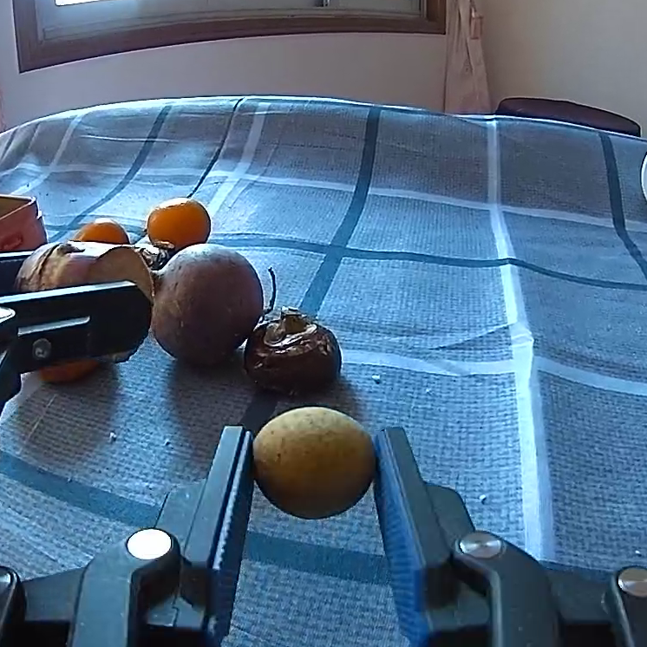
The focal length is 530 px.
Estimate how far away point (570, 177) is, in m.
0.388
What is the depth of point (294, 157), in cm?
44.0
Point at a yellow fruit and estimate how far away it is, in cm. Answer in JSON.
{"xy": [314, 460], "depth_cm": 10.7}
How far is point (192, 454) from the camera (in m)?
0.184
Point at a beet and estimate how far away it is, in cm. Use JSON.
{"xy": [208, 300], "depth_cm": 20.1}
